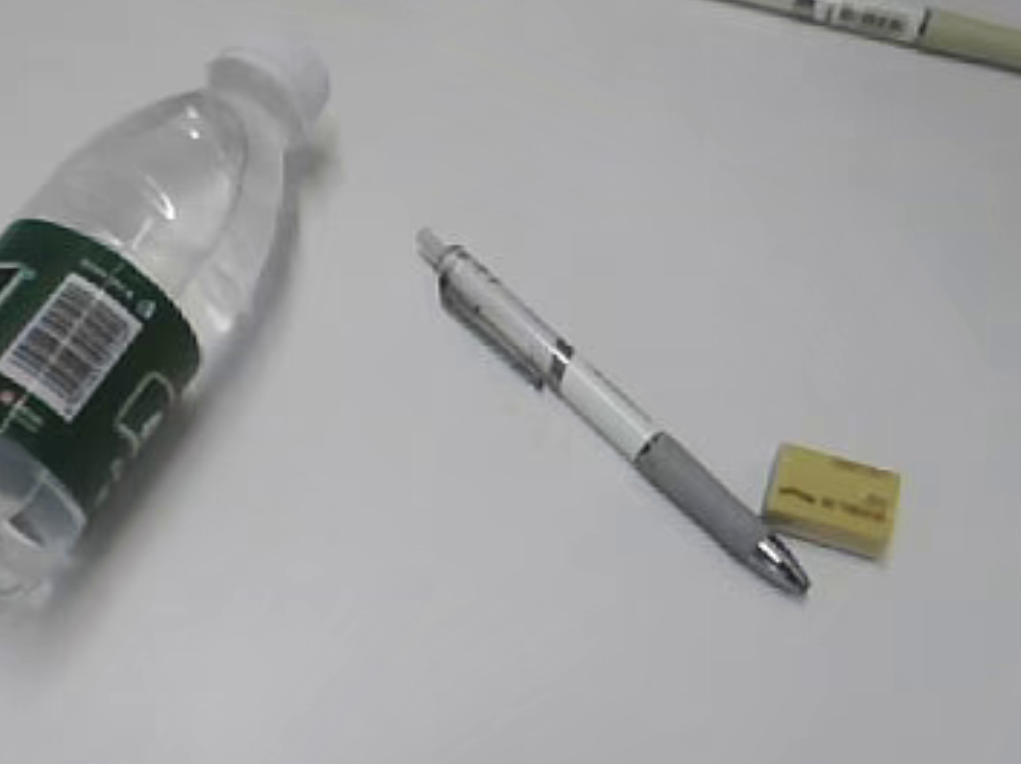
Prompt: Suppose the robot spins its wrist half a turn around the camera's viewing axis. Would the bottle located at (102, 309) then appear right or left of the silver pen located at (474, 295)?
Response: Right

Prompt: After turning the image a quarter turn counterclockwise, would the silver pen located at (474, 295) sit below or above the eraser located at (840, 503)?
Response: Below

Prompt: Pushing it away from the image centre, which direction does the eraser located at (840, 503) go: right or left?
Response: Right

